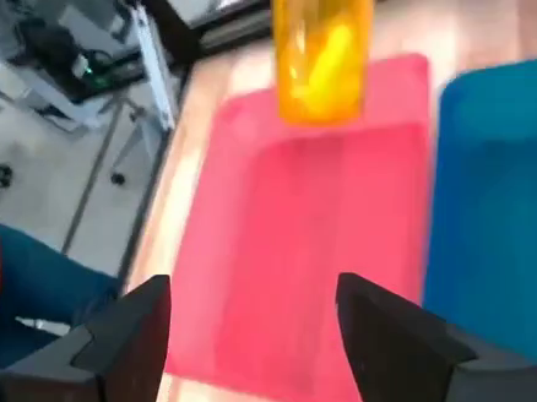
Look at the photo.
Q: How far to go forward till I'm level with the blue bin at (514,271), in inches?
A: 5.2
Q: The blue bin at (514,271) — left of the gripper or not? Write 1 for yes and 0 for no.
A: 0
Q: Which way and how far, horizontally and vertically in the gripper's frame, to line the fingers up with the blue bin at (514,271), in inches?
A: right by 7.3; down by 2.4
